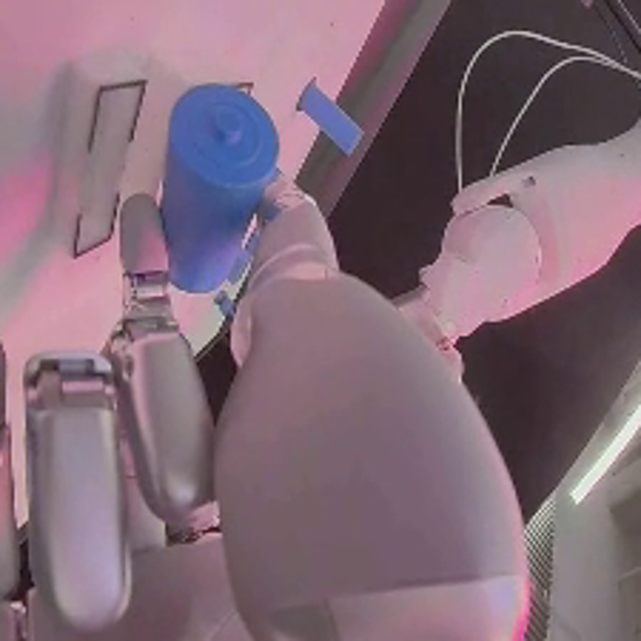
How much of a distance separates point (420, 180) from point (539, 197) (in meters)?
0.41

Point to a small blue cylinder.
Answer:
[217, 186]

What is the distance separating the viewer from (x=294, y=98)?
0.23 metres

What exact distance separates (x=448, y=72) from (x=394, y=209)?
24.2 centimetres

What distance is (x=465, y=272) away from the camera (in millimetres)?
357

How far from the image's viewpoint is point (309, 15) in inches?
7.44

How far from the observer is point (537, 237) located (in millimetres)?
346

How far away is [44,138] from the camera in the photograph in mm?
88

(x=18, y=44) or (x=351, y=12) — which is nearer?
(x=18, y=44)

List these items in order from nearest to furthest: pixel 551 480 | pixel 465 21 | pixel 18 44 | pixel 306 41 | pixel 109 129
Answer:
pixel 18 44 < pixel 109 129 < pixel 306 41 < pixel 465 21 < pixel 551 480

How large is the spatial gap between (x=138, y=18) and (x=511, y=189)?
0.37 m

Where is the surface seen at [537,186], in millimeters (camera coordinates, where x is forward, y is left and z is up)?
(355, -220, 103)

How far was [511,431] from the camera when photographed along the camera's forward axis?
3.323 feet

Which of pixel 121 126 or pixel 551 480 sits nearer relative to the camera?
pixel 121 126

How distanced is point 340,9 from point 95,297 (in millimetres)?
205

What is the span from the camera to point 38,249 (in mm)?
111

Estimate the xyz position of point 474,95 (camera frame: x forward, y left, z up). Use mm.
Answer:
(655, -298, 324)

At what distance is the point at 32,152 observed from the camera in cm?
8.6
